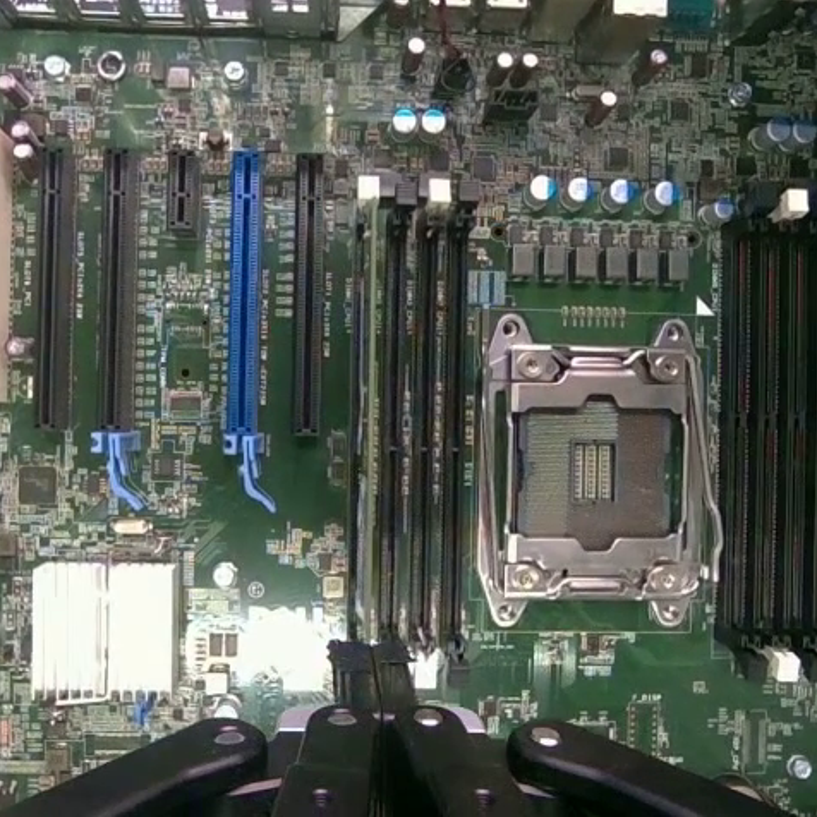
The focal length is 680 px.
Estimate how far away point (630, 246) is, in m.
0.230
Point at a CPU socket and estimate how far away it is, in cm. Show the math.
Position in the image: (593, 465)
Opposite edges: (599, 347), (599, 599)
Apparent size = 599 - 347 = 252 px
Real size ≈ 8.5 cm
Distance from the camera = focal length × real size / apparent size = 680 × 8.5 / 252 = 22.9 cm
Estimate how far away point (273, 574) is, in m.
0.226
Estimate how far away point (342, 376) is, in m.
0.227
